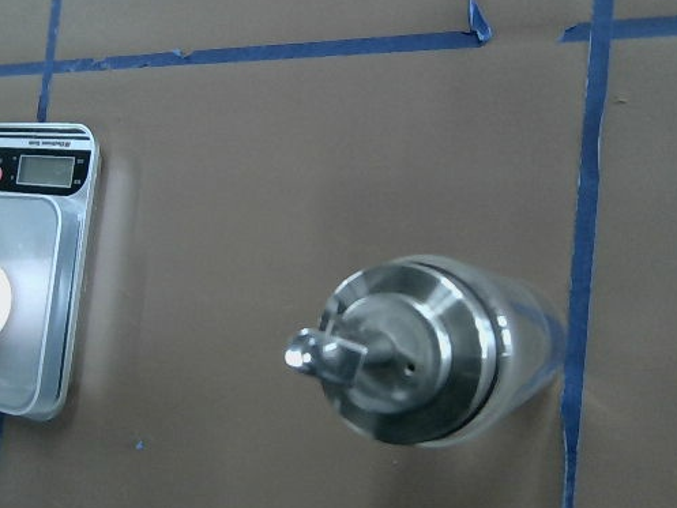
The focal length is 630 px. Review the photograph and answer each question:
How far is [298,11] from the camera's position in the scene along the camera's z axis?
39.3cm

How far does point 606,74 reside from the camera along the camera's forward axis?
0.32 metres

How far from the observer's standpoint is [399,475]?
345 millimetres

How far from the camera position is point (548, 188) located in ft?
1.07

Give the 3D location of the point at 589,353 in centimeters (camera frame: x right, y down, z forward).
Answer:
(12.3, 4.9, 31.2)

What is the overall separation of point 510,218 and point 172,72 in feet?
0.82

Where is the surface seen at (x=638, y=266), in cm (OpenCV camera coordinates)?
(14.4, 0.6, 30.7)

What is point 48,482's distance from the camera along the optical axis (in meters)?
0.44

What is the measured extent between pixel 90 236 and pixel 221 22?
17.5 cm

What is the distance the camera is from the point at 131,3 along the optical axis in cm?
44.9

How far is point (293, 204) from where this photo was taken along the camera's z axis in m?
0.38

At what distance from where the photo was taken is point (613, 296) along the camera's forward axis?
310mm

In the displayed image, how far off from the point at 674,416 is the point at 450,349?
18.5 cm

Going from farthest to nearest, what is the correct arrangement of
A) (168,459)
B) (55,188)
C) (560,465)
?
(55,188), (168,459), (560,465)

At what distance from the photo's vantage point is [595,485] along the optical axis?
0.31 m

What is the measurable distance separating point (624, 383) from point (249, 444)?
0.695ft

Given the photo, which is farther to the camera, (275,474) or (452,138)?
(275,474)

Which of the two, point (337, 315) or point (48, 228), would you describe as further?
point (48, 228)

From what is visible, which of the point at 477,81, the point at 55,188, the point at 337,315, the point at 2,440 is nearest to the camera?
the point at 337,315

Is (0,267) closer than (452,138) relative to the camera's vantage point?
No

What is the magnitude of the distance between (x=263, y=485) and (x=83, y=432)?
0.14m

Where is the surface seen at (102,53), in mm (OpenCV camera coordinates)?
(-174, -148, 456)

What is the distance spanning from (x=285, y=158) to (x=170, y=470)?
0.691 ft
